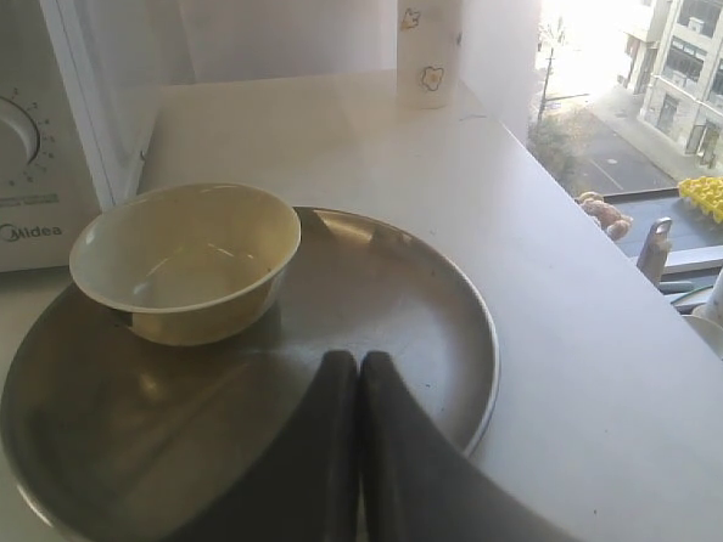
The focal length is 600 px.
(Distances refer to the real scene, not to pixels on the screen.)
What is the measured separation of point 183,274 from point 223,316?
9.0cm

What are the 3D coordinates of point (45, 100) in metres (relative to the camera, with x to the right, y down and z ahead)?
(-0.173, -0.094, 0.324)

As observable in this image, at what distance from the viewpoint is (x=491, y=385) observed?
319mm

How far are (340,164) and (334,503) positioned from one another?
488mm

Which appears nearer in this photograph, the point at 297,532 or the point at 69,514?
the point at 297,532

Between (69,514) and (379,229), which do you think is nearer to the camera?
(69,514)

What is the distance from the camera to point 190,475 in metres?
0.28

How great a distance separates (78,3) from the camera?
1.151ft

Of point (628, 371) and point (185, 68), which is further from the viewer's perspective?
point (185, 68)

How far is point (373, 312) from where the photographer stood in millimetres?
375

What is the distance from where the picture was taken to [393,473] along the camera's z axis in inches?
3.06

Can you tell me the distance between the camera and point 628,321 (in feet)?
1.24

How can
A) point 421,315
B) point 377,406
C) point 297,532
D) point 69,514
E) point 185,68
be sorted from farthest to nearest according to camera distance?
point 185,68, point 421,315, point 69,514, point 377,406, point 297,532

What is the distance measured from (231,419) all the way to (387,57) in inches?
24.34

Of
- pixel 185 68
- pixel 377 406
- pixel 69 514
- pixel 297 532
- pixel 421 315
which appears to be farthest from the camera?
pixel 185 68

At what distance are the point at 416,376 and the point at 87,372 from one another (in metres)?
0.18

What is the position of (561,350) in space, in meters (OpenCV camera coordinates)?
(0.116, 0.046, 0.355)

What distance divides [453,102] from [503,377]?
0.41m

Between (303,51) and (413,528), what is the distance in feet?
2.60

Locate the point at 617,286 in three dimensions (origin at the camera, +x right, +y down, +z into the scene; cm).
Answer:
(17.0, 1.0, 40.6)

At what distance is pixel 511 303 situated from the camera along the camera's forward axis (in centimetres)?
38.9

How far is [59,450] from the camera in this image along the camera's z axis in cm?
29.2

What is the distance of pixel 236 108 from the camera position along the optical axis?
64.4 centimetres
